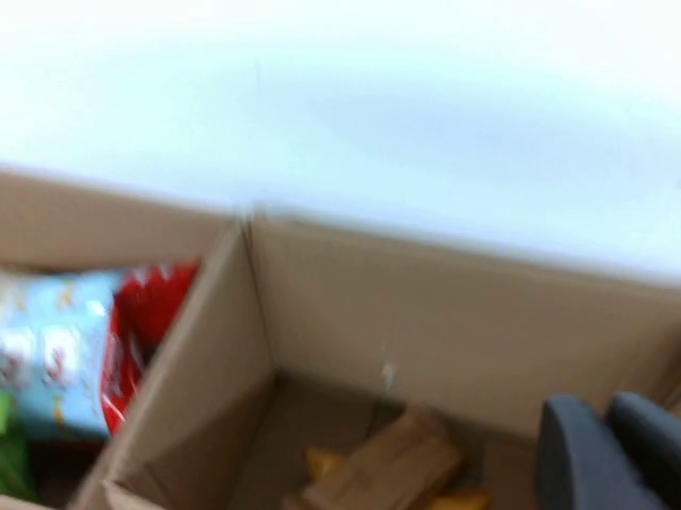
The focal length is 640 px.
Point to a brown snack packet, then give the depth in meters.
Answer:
(388, 465), 0.419 meters

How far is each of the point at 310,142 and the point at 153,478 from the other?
188 millimetres

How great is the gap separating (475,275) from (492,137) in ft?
0.273

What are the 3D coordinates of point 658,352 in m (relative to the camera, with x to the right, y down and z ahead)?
(0.180, 0.047, 0.367)

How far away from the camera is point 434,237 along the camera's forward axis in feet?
1.228

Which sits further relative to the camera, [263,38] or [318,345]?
[318,345]

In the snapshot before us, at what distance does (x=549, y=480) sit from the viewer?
0.110 meters

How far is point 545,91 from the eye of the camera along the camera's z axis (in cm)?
28.0

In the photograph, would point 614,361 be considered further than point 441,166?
Yes

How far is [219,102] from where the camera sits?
341mm

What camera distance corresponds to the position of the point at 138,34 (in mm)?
320

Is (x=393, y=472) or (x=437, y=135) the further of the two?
(x=393, y=472)

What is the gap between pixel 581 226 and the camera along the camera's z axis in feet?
1.106

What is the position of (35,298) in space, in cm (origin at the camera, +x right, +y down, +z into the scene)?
(-18.7, 1.8, 40.3)

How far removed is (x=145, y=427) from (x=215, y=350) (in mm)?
74

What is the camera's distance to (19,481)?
0.384 metres

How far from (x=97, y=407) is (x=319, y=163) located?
196 millimetres

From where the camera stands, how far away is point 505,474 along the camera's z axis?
0.446 metres
